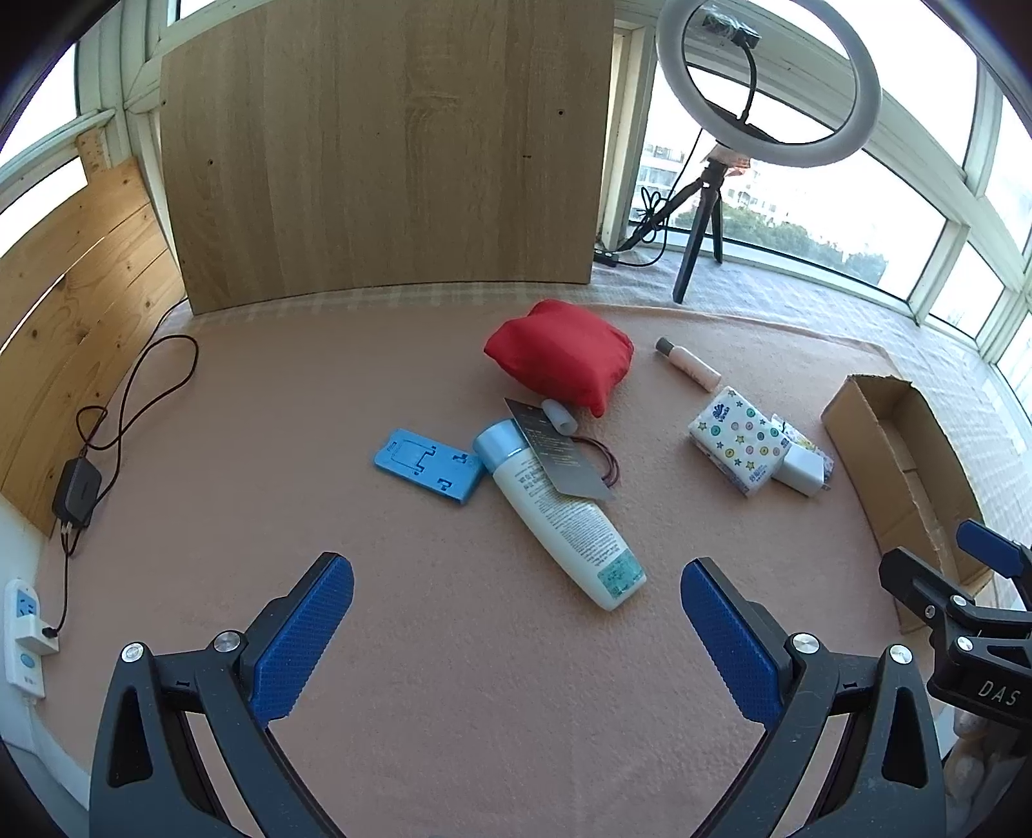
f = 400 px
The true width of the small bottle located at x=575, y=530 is 3.3 cm.
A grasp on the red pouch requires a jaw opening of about 9.7 cm.
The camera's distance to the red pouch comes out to 28.8 cm.
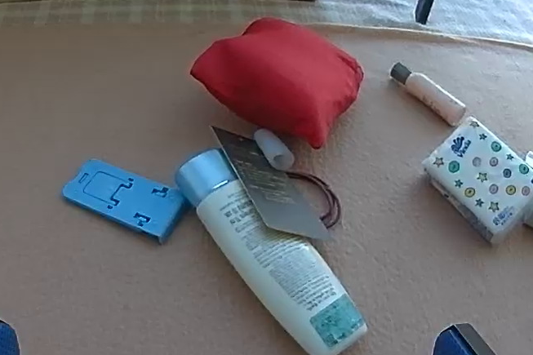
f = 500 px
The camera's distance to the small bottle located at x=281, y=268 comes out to 26.1 cm.
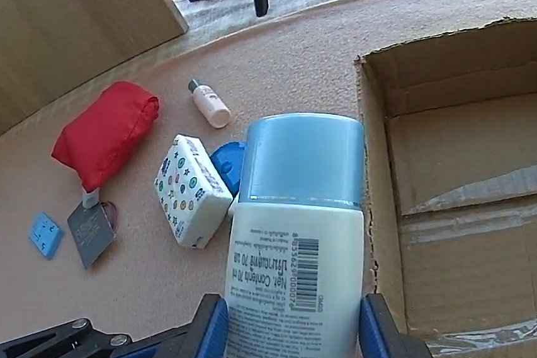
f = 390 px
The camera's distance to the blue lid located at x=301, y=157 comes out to 11.6 cm.
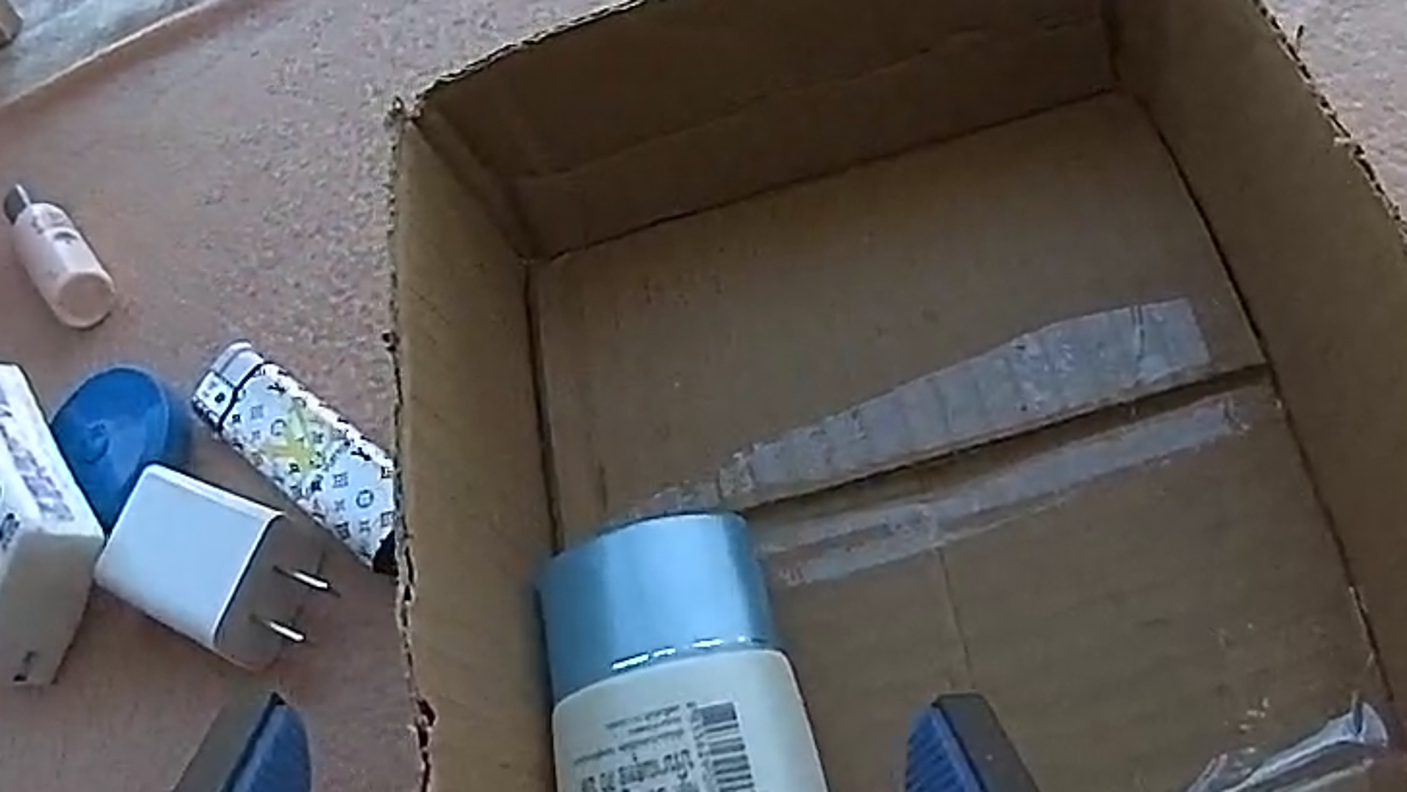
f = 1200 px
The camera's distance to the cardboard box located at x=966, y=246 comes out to 24.9 cm.
